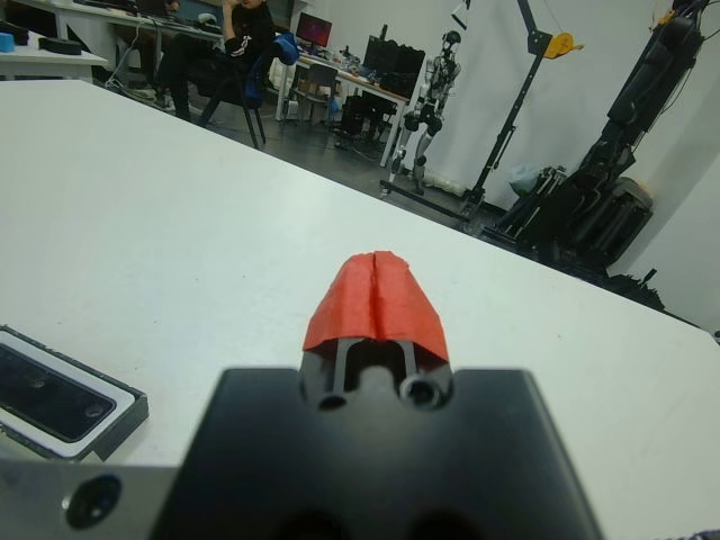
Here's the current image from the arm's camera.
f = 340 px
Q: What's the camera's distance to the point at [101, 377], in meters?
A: About 0.186 meters from the camera.
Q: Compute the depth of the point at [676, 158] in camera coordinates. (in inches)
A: The point at [676, 158] sits about 88.6 inches away.
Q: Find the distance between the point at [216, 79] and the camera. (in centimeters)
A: It's about 227.4 centimeters away.
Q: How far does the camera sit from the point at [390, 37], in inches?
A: About 116.4 inches.
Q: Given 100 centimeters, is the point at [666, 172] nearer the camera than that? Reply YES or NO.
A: NO.
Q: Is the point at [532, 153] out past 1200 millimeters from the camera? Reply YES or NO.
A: YES.
